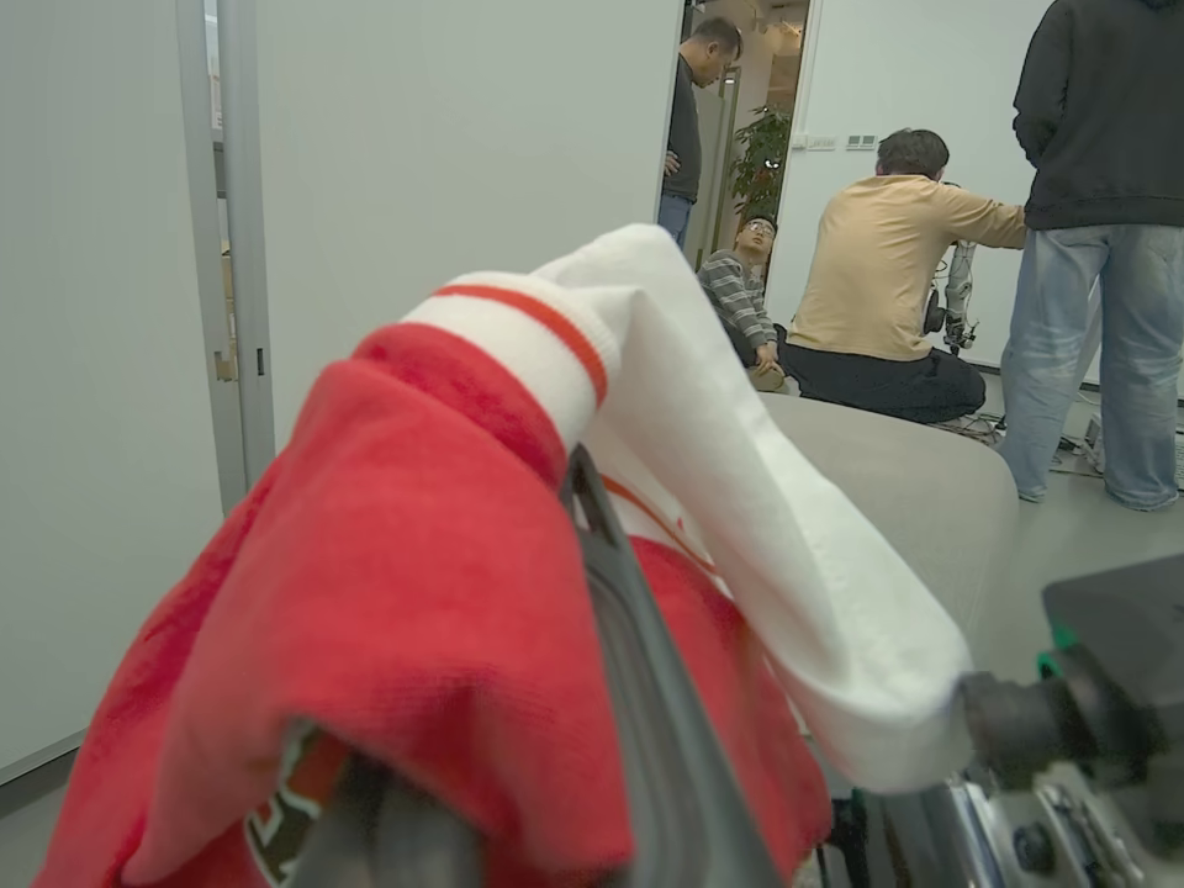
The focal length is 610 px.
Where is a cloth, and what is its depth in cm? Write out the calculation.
Pixel: (896, 217)
Endpoints: (885, 359), (936, 183)
Size in the image = sqrt((936 - 885)^2 + (359 - 183)^2) = 183 px
Physical size: about 51.4 cm
Depth = focal length * physical size / size in the image = 610 * 51.4 / 183 = 171.3 cm
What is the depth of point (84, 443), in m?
0.623
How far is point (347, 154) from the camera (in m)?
0.773
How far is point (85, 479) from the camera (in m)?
0.632
